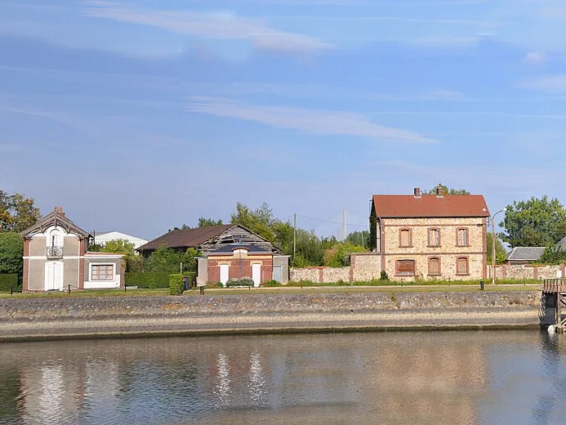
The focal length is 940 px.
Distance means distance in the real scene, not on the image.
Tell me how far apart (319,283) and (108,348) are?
18639mm

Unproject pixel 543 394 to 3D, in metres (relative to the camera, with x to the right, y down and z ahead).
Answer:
(7.26, 5.06, 25.68)

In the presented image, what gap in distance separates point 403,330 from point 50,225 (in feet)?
66.5

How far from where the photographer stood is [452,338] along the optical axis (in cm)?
3972

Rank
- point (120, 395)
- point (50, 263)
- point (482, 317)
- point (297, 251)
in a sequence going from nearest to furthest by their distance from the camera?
point (120, 395) → point (482, 317) → point (50, 263) → point (297, 251)

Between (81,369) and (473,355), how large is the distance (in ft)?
45.2

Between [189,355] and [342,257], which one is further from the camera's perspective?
[342,257]

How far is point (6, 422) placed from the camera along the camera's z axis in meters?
23.5

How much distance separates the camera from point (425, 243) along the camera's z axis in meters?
55.9

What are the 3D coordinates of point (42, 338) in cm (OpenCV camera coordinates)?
(-1043, 551, 4208)

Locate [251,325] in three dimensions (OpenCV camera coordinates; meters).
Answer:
(-1.38, 5.22, 43.67)

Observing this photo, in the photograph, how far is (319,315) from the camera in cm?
4423

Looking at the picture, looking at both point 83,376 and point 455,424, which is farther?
point 83,376

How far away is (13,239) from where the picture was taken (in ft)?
179

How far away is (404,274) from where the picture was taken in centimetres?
5583

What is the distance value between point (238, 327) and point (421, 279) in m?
15.7

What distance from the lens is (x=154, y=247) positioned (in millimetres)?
67804

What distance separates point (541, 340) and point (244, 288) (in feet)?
53.6

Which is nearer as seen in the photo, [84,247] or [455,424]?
[455,424]

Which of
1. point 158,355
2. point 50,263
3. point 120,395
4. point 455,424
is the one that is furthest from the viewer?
point 50,263

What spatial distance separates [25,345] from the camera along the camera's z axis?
4041cm

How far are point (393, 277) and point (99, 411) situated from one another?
3279 centimetres

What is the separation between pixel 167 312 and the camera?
43.8 meters
